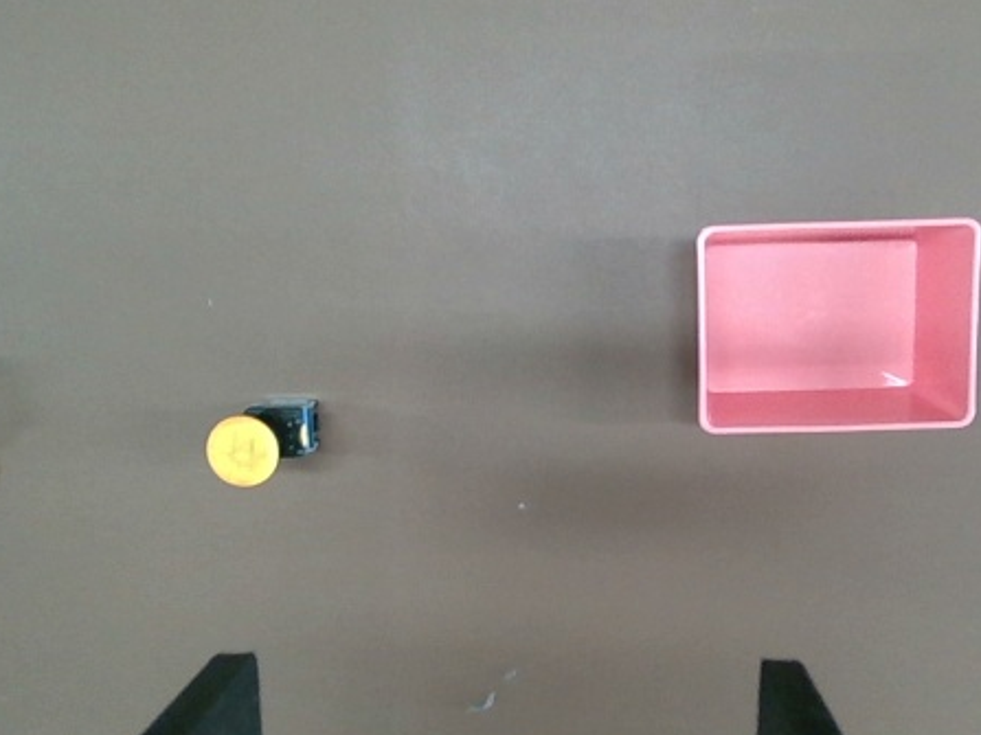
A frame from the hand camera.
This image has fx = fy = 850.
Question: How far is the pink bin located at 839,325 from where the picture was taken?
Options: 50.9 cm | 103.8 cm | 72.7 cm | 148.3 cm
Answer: 50.9 cm

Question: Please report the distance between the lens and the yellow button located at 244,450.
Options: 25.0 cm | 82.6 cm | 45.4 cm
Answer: 45.4 cm

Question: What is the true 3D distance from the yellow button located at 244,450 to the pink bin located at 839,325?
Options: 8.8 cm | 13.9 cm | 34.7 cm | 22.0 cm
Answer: 34.7 cm

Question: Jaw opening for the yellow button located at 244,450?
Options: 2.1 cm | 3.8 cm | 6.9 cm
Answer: 3.8 cm

